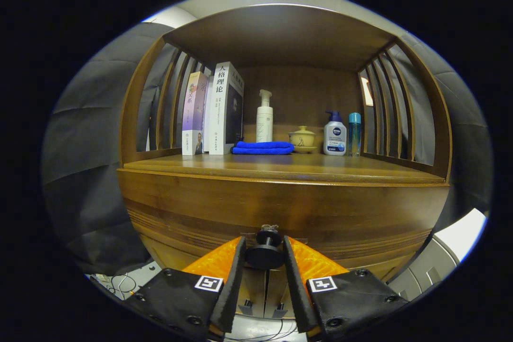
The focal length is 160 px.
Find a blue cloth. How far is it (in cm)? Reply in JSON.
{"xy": [276, 147], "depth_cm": 33.5}
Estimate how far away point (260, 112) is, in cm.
36.7
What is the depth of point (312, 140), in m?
0.389
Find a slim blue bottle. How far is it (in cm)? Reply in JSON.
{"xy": [354, 127], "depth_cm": 35.7}
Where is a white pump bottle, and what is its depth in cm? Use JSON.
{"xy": [263, 110], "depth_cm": 36.4}
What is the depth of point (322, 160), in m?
0.259
